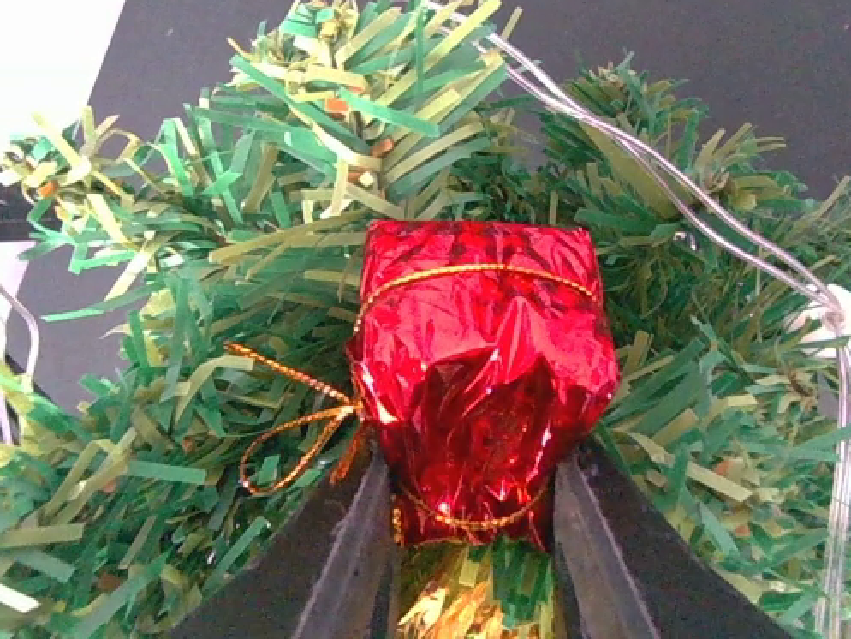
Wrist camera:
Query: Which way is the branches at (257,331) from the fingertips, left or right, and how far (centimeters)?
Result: left: 3.7 cm
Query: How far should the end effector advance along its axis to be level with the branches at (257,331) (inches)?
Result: 0.9 in
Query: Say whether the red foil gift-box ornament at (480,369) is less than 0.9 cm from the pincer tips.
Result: no
